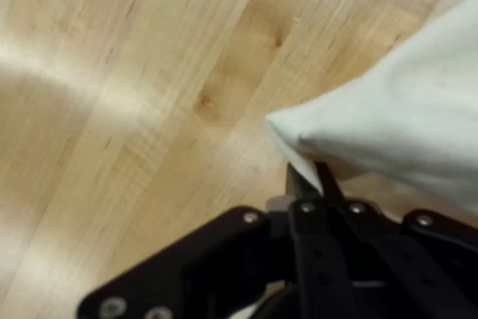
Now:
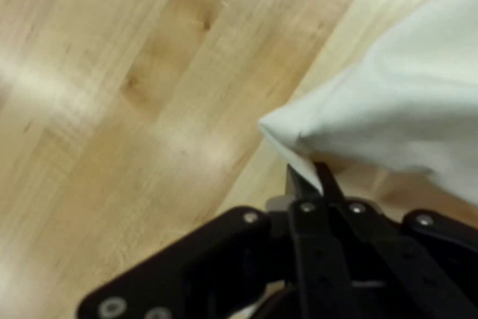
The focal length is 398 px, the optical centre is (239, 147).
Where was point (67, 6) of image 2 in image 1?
[142, 28]
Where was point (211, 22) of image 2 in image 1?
[282, 38]
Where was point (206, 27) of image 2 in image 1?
[277, 44]
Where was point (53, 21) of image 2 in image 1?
[130, 43]
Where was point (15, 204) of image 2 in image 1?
[96, 216]
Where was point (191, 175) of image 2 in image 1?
[263, 191]
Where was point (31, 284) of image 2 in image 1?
hidden
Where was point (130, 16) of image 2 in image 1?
[203, 35]
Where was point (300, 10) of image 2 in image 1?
[375, 22]
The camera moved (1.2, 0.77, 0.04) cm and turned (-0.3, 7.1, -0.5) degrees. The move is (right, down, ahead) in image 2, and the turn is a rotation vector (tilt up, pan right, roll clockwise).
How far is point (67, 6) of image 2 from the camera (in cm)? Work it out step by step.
In image 1: (142, 28)
Lens distortion: small
With the camera's turn undone = (142, 28) rotated by (0.3, -7.1, 0.5) degrees = (89, 20)
Shift in x = 89 - 67 = 22 px
Pixels from centre = 89 - 239 = -150 px
Depth = (focal length × move right - pixels from centre × move ahead) / shift = (398 × 1.2 - (-150) × 0.04) / 22 = (477.6 - (-6)) / 22 = 483.6 / 22 = 22.0 cm
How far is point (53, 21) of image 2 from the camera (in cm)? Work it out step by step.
In image 1: (130, 43)
Lens distortion: small
With the camera's turn undone = (130, 43) rotated by (0.3, -7.1, 0.5) degrees = (76, 35)
Shift in x = 76 - 53 = 23 px
Pixels from centre = 76 - 239 = -163 px
Depth = (focal length × move right - pixels from centre × move ahead) / shift = (398 × 1.2 - (-163) × 0.04) / 23 = (477.6 - (-6.52)) / 23 = 484.12 / 23 = 21.0 cm
